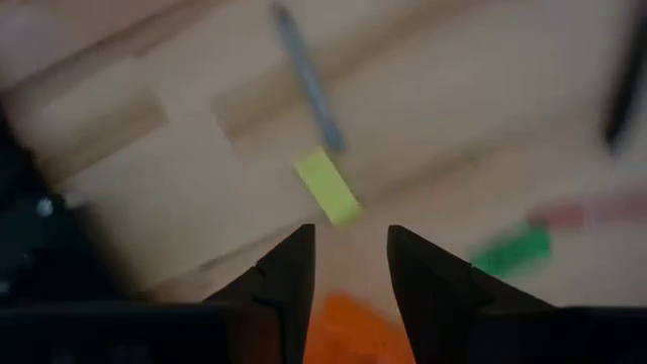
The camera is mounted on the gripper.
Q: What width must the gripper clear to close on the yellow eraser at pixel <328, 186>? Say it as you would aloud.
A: two centimetres
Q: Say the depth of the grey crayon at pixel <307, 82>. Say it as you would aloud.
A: nineteen centimetres
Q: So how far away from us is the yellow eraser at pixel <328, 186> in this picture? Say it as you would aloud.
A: twenty centimetres
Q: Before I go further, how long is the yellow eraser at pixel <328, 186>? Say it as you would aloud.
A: five centimetres
